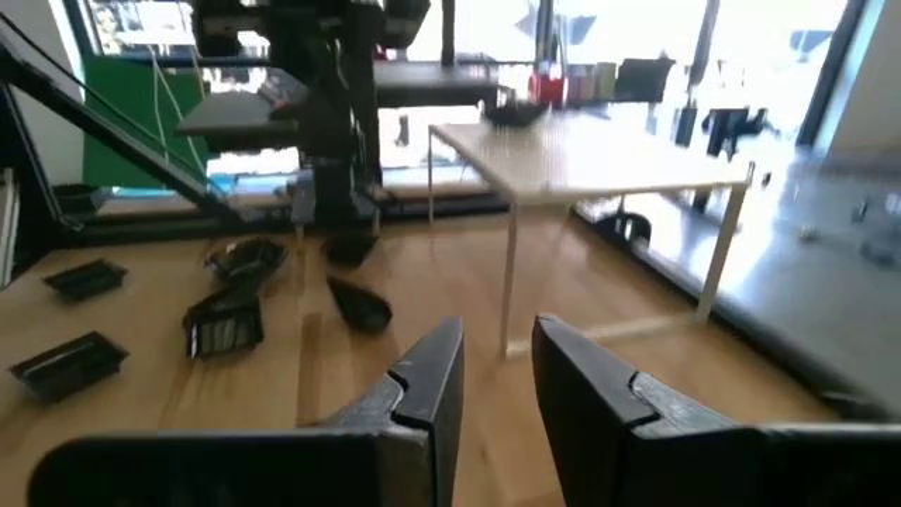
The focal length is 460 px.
the square black mini plate at pixel (82, 361) left-right relation to gripper: left
tool tip to the square black mini plate at pixel (82, 361) along axis: 222 mm
the square black mini plate at pixel (82, 361) up/down from approach axis (gripper frame): 158 mm down
